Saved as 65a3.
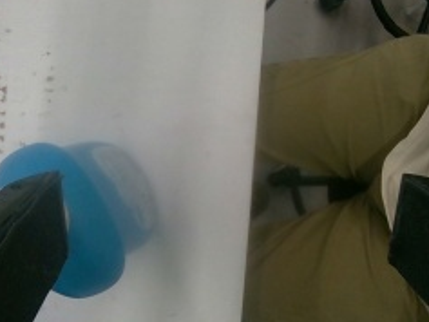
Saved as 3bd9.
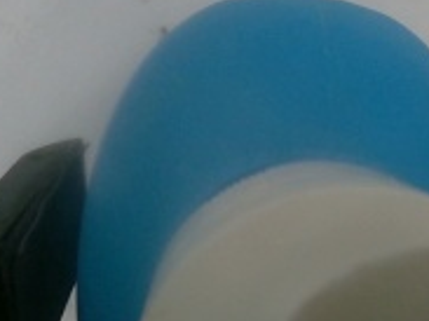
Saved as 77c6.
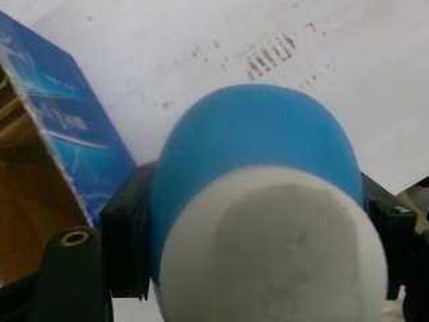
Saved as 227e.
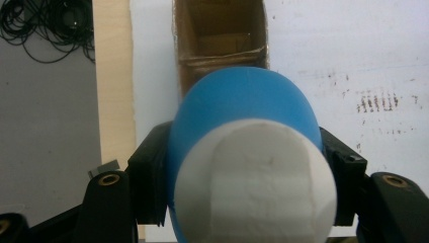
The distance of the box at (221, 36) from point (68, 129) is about 1094 mm.
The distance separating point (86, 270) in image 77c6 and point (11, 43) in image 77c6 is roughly 273 mm.
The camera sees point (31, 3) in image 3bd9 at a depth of 211 mm.
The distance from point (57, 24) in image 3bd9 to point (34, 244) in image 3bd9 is 161 mm.
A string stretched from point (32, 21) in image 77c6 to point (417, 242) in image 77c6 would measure 487 mm.
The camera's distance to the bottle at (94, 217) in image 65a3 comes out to 184 mm.
